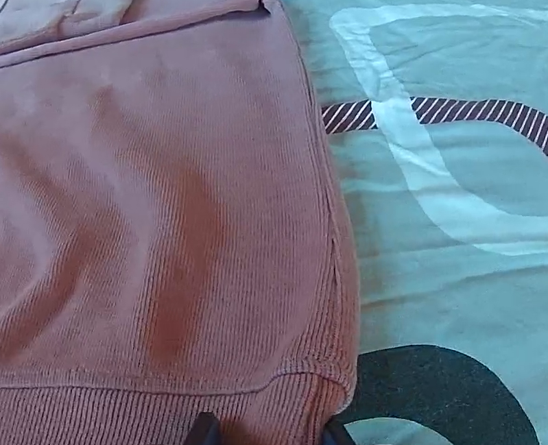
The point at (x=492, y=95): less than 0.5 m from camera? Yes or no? Yes.
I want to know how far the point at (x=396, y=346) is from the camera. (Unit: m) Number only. 0.180
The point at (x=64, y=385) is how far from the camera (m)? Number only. 0.163
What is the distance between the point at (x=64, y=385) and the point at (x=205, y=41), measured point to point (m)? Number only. 0.255
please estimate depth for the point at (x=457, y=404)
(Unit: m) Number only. 0.162
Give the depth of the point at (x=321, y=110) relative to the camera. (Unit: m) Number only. 0.267
